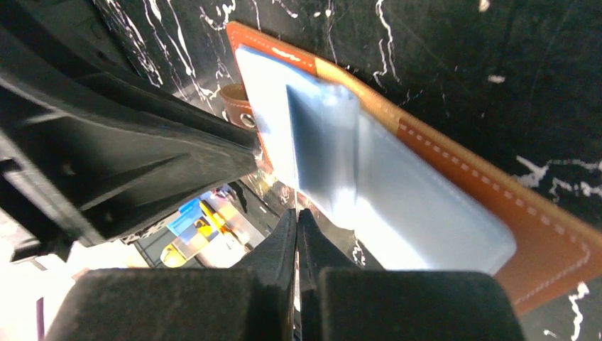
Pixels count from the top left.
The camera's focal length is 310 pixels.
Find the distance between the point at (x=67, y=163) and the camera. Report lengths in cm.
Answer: About 12.2 centimeters.
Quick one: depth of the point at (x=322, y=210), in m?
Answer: Roughly 0.175 meters from the viewpoint.
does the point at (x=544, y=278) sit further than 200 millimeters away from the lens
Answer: No
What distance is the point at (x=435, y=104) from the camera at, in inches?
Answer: About 3.6 inches.
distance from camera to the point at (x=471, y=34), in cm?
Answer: It's 7.2 centimeters away.
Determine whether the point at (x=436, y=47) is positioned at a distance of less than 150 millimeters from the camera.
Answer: Yes
